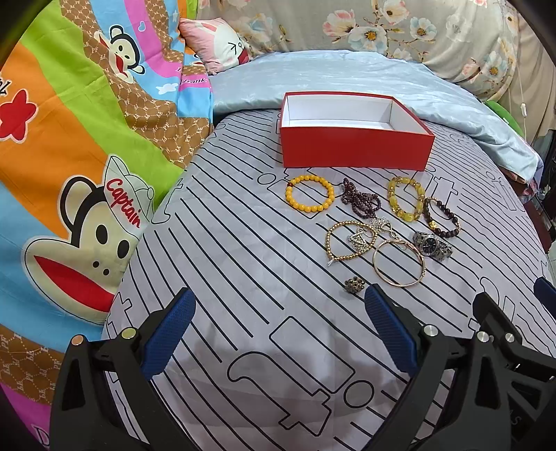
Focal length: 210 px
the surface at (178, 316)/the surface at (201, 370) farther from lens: surface at (201, 370)
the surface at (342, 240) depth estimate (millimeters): 221
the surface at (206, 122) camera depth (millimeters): 448
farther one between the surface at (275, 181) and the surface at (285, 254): surface at (275, 181)
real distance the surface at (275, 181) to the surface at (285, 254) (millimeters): 115
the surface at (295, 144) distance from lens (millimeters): 274
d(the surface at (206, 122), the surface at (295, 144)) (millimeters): 293
